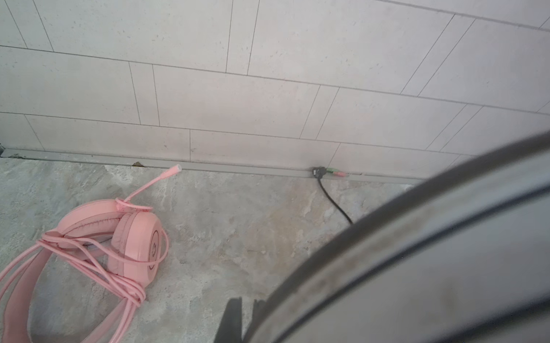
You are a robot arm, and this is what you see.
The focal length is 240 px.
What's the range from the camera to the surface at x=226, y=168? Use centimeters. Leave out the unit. 53.8
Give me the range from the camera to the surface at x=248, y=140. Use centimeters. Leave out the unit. 52.8
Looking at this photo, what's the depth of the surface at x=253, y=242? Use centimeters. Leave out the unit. 44.1
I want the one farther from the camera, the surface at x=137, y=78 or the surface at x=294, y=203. surface at x=294, y=203
